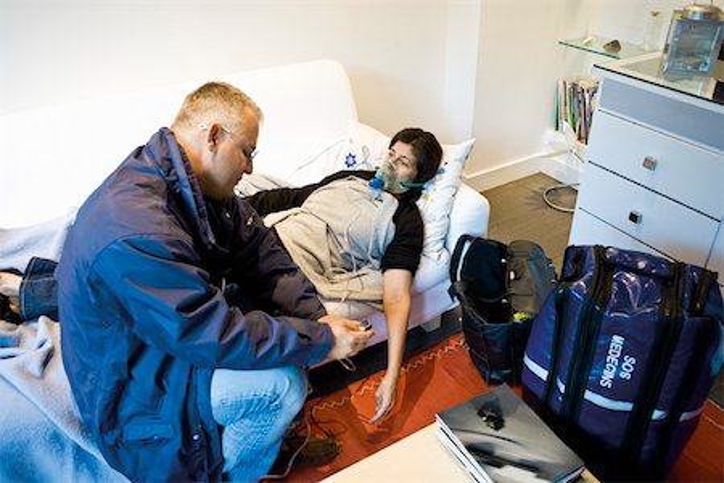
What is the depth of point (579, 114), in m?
2.801
